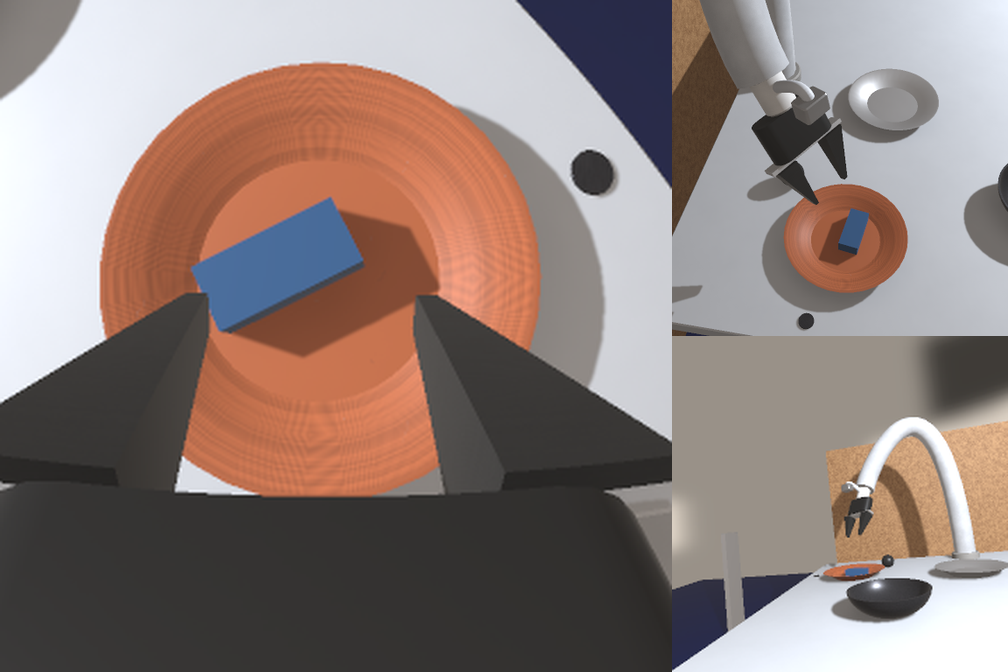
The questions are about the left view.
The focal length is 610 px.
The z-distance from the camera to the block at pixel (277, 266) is 10 in.
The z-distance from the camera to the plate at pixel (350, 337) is 10 in.
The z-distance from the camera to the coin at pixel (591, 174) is 10 in.
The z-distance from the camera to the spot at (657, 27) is 43 in.
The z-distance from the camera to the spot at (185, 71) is 11 in.
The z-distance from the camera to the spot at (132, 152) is 11 in.
